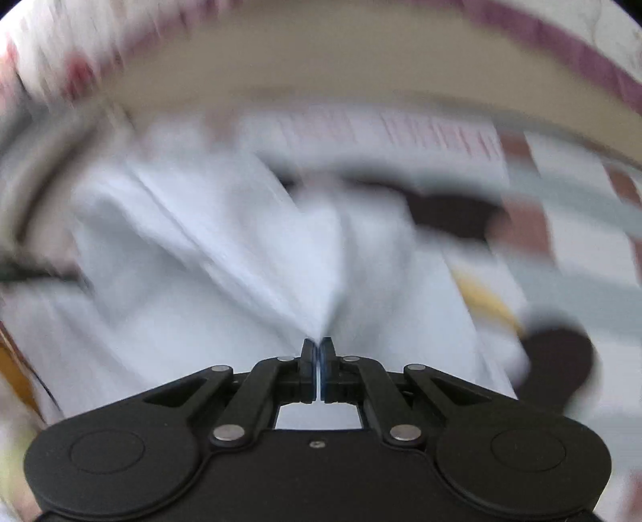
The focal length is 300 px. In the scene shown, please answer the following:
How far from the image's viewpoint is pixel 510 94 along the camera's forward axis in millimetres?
263

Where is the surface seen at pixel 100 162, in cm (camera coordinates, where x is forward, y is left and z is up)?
(46.0, 43.6, 23.5)

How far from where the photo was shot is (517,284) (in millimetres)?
204

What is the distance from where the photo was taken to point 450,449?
4.6cm

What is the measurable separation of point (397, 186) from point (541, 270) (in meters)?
0.157

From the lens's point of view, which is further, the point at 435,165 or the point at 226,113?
the point at 226,113

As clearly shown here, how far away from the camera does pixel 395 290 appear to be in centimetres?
22.3

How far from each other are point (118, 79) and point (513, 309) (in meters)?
0.705

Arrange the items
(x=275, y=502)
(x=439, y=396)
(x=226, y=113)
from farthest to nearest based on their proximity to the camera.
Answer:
1. (x=226, y=113)
2. (x=439, y=396)
3. (x=275, y=502)

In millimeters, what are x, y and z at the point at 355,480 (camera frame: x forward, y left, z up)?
(43, -7, -35)

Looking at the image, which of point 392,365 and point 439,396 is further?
point 392,365

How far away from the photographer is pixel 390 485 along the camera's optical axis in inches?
1.58

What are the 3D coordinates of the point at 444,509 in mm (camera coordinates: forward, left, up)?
(32, -20, -36)

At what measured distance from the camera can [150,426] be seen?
0.167 ft

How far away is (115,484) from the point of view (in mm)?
34

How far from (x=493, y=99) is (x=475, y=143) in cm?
8.9

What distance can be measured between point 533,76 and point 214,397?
0.425 meters

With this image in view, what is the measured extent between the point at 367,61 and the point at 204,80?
0.266 m

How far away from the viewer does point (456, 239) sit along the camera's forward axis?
23.4 centimetres

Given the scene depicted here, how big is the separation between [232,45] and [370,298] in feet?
1.285

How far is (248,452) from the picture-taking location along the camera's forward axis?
50mm

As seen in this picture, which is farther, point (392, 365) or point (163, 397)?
point (392, 365)

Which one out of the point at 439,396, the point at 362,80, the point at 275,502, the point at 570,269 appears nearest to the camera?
the point at 275,502
